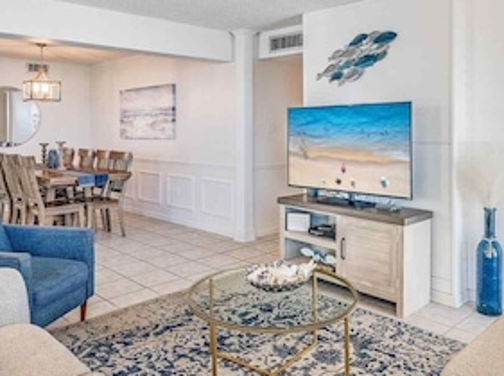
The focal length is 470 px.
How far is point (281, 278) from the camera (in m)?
2.523
